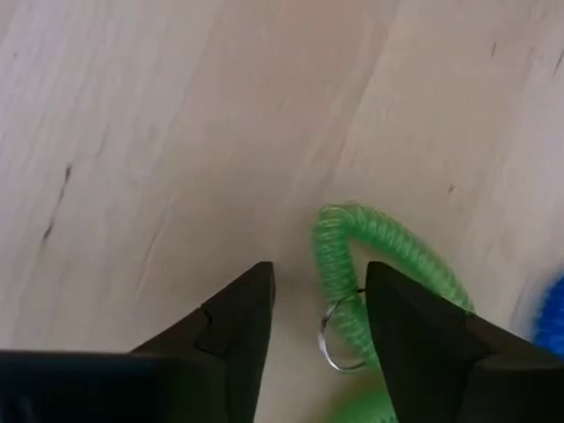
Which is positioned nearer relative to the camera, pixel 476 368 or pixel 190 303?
pixel 476 368

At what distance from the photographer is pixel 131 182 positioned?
0.298 ft

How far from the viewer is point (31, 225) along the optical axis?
3.42 inches

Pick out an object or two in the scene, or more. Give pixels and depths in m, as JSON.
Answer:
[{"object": "green keychain", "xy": [335, 254], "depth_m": 0.099}]

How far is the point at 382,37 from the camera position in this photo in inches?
4.05

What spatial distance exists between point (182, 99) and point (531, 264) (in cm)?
10.8

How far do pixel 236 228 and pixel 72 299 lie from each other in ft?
0.139

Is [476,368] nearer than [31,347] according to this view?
Yes

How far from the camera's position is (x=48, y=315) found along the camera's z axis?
3.44 inches

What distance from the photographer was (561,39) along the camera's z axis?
11.3 cm

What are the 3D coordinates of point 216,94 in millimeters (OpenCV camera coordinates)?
(-16, -29, 95)

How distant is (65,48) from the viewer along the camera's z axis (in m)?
0.088

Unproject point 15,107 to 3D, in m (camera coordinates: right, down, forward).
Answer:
(-0.062, -0.024, 0.086)

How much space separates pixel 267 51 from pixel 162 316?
2.82 inches

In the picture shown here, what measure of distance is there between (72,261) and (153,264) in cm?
1.9

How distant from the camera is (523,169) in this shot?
0.111 metres

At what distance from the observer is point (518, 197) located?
0.111 metres
